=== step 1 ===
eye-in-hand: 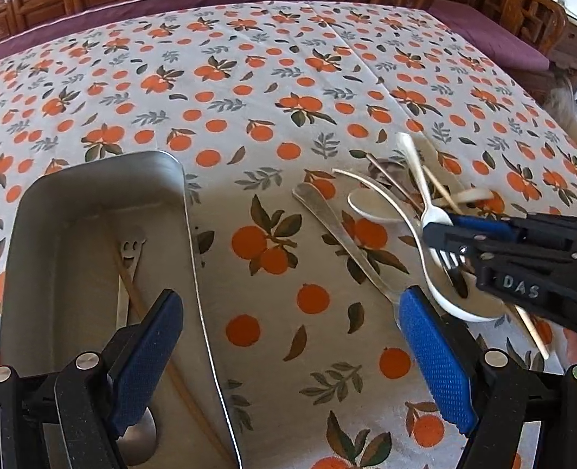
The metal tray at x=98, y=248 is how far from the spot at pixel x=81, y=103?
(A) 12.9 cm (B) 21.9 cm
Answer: B
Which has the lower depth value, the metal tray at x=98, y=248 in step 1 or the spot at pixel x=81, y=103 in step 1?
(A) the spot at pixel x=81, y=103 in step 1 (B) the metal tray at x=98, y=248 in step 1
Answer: B
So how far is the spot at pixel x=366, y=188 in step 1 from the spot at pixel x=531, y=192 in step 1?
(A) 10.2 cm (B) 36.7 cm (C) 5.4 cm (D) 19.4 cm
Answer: D
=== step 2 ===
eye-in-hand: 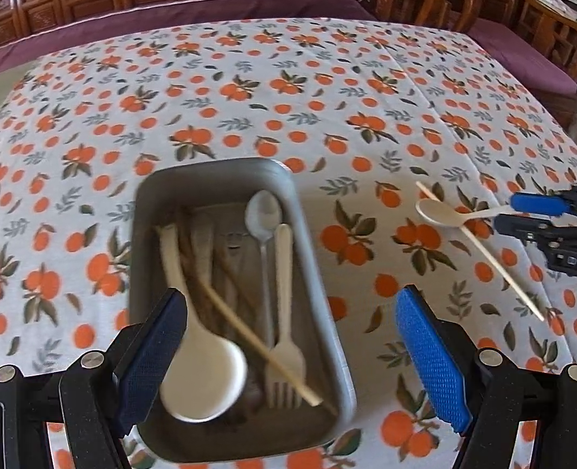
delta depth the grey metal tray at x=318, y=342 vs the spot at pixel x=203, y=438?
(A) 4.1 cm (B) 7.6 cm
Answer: A
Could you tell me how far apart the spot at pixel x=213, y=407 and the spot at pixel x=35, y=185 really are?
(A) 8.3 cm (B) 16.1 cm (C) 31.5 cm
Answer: C
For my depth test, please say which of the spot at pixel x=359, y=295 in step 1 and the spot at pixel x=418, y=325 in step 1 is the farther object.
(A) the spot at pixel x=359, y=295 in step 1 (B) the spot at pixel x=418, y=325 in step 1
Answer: A
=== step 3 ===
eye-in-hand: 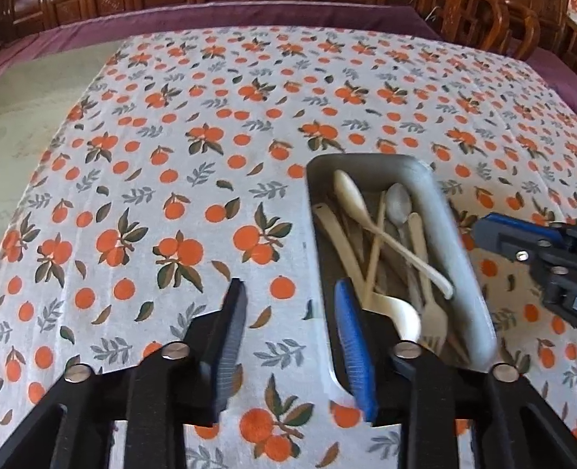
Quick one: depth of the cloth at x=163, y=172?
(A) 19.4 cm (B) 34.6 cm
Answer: B
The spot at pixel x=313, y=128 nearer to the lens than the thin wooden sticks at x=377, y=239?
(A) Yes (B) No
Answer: B
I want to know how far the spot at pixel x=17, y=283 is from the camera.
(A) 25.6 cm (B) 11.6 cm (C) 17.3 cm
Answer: A
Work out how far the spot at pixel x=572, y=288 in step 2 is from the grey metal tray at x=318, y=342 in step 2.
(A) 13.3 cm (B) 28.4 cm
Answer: B
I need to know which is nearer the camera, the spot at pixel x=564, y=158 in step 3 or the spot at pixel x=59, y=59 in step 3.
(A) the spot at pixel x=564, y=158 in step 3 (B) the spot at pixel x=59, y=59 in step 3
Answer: A
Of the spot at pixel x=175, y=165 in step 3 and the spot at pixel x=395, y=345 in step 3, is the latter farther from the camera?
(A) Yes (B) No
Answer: B
